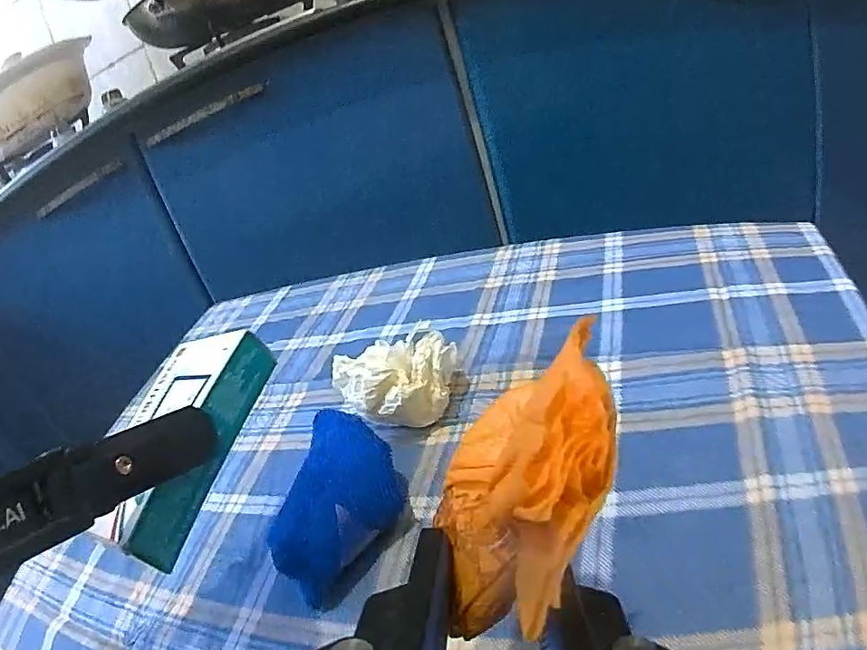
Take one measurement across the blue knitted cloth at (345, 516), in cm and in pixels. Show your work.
Real size ≈ 4.5 cm
Edges: (288, 494), (381, 531)
Size in the image = √((381 - 288)² + (531 - 494)²) = 100 px
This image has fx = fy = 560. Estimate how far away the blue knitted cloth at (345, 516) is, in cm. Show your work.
Depth = focal length · real size / size in the image = 560 · 4.5 / 100 = 25.2 cm
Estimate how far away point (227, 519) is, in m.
0.300
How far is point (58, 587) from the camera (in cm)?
28.9
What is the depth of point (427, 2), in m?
0.505
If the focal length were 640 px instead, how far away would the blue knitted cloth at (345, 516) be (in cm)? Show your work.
Depth = focal length · real size / size in the image = 640 · 4.5 / 100 = 28.8 cm
